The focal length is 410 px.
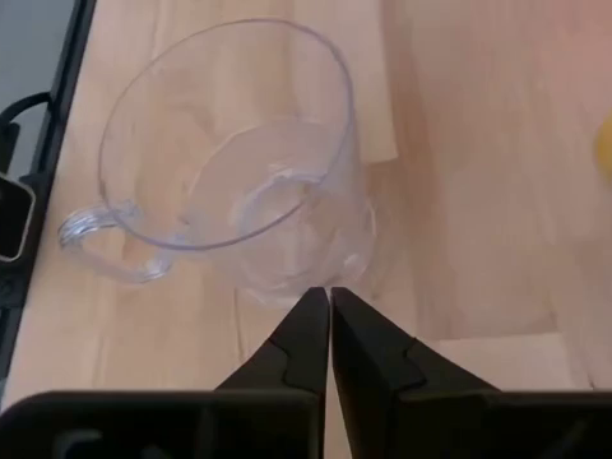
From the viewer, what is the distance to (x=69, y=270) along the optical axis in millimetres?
202

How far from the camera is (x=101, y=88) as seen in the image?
251 mm

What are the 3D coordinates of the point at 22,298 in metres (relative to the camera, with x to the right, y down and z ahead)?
(-0.142, 0.035, 0.201)

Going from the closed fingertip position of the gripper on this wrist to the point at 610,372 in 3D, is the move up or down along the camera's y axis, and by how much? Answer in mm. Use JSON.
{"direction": "down", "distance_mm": 26}

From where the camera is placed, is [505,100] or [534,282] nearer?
[534,282]

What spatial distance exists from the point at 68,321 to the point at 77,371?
25 millimetres

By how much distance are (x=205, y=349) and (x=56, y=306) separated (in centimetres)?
8.5

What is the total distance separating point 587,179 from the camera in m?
0.16

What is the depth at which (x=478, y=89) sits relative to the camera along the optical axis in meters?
0.18

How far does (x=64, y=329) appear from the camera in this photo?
7.46 inches

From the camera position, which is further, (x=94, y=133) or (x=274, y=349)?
(x=94, y=133)

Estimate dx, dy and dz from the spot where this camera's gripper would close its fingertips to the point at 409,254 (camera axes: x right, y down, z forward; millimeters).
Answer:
(33, -9, 54)

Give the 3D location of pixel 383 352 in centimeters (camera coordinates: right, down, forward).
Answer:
(1.3, 2.1, 7.1)

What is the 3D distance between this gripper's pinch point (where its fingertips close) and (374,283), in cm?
5.6

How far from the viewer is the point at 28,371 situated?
185mm

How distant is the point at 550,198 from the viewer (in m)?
0.16

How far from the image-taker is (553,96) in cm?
17.3

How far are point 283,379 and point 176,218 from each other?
15.0 centimetres

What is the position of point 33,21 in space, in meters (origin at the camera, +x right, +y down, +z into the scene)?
(-0.205, -0.157, 0.303)

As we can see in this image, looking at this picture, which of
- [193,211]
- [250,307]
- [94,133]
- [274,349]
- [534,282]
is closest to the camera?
[274,349]

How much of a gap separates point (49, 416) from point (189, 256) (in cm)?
15.1

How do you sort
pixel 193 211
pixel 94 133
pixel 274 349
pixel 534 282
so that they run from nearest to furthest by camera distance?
pixel 274 349
pixel 534 282
pixel 193 211
pixel 94 133

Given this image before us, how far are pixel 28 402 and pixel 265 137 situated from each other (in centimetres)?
17.9

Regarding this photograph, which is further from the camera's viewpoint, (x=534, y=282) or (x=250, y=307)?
(x=250, y=307)

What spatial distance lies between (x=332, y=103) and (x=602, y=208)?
117 millimetres

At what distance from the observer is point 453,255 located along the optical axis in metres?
0.16

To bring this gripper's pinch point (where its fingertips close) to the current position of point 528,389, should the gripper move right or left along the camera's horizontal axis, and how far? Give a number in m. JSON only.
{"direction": "right", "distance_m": 0.065}
